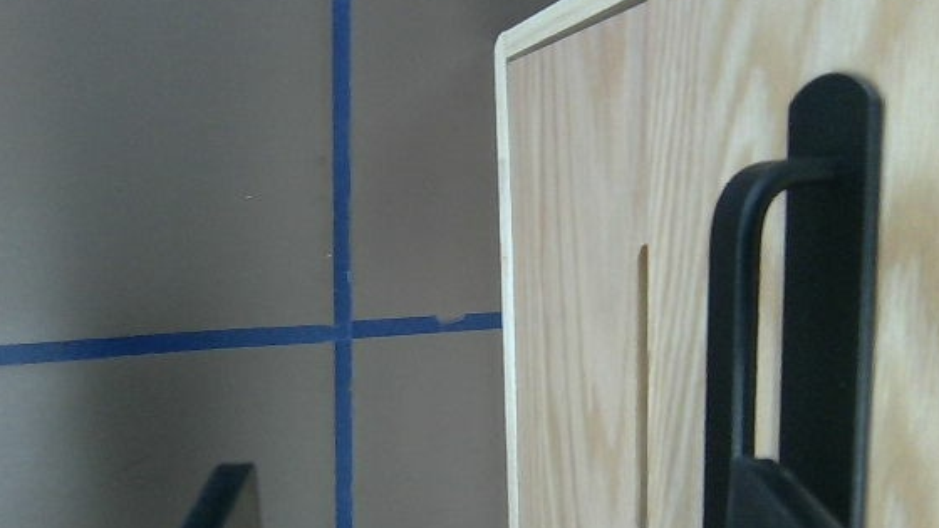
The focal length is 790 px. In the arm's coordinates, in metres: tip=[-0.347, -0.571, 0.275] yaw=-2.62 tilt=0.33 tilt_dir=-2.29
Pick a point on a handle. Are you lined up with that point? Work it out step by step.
Handle: pixel (830, 171)
Where the gripper would land: (309, 319)
Error right in the picture: about 0.103 m
Error up in the picture: about 0.064 m
Picture right, in the arm's axes = (cos(yaw), sin(yaw)) = (cos(-2.62), sin(-2.62)) = (-0.867, -0.498)
Picture up, in the arm's axes = (-sin(yaw), cos(yaw)) = (0.498, -0.867)
Move = error right * picture right + error up * picture up = 0.103 * (-0.867, -0.498) + 0.064 * (0.498, -0.867) = (-0.057, -0.107) m
Target = tip + move = (-0.347, -0.571) + (-0.057, -0.107) = (-0.404, -0.678) m
Length of the move = sqrt((-0.057)^2 + (-0.107)^2) = 0.121 m
Lined up (within 0.02 m)? 0.121 >= 0.02, so no
